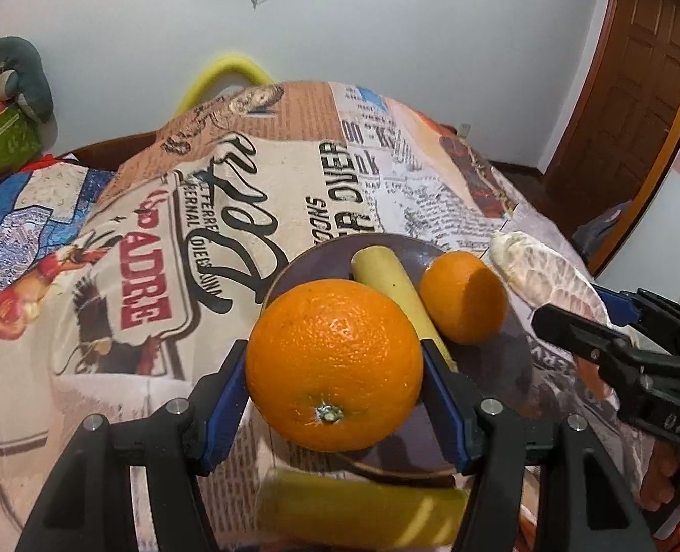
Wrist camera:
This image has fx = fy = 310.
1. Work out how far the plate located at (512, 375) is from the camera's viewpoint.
I'd estimate 189 millimeters.
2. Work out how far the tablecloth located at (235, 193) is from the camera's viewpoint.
I'd estimate 310 millimeters.
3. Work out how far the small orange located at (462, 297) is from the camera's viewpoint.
I'd estimate 181 millimeters.
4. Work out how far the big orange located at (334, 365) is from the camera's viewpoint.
I'd estimate 88 millimeters.
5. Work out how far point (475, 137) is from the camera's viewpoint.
I'd estimate 1636 millimeters.
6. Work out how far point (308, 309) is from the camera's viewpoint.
I'd estimate 96 millimeters.
